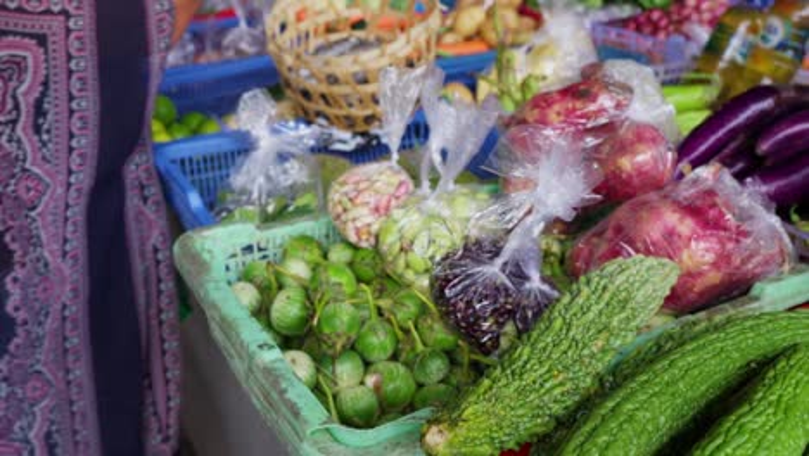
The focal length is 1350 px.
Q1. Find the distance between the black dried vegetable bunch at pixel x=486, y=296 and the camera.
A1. 125.6 cm

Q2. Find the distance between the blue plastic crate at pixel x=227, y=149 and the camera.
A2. 189.3 cm

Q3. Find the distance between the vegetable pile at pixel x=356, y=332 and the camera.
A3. 127.1 cm

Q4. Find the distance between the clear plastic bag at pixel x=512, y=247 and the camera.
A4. 129.3 cm

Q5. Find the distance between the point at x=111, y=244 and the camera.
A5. 148.6 cm

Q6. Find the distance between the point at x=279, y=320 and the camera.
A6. 130.3 cm

